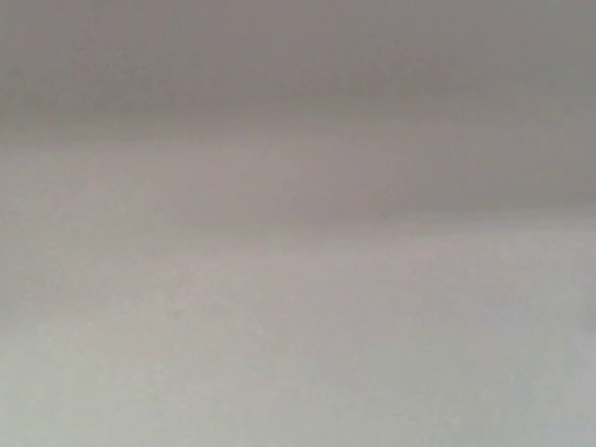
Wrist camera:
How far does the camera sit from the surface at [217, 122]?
Depth: 9.1 cm.

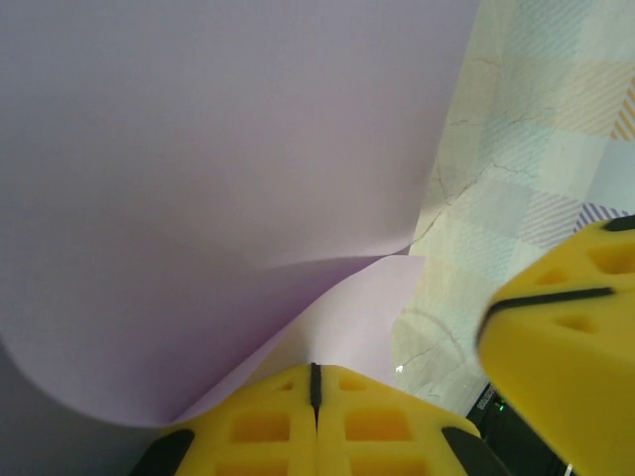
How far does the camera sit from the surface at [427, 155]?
Depth: 10.3 cm.

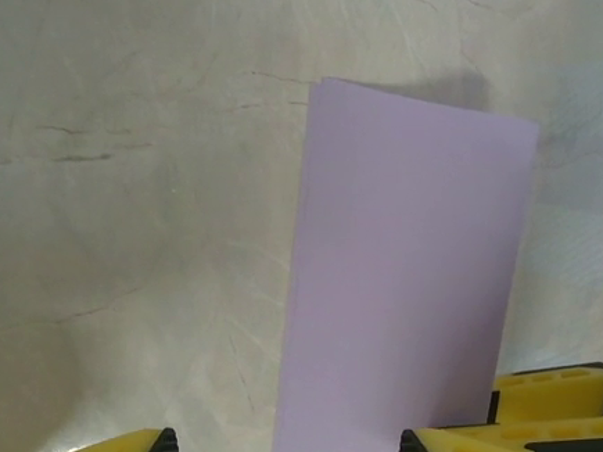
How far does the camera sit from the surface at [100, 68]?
Depth: 8.9 cm.

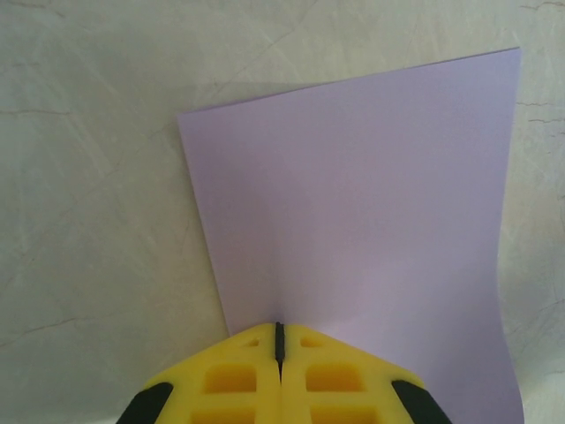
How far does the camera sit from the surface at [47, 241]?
Depth: 6.5 cm.

